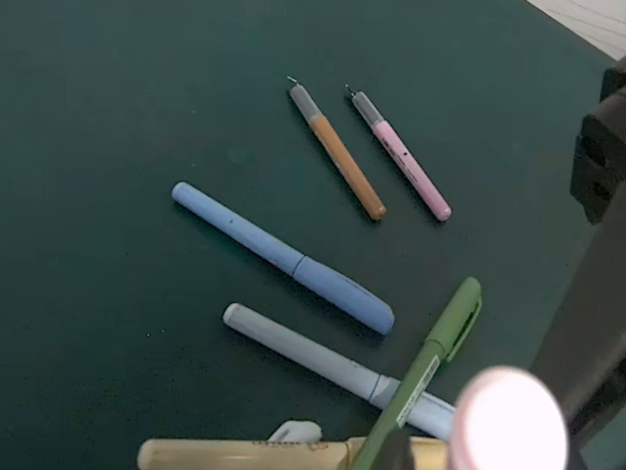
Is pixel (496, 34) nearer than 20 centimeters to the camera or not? no
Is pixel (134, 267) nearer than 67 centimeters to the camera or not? yes
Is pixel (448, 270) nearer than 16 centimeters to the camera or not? no
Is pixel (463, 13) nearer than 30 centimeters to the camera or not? no
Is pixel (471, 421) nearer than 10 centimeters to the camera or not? yes
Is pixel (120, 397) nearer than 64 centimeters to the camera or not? yes
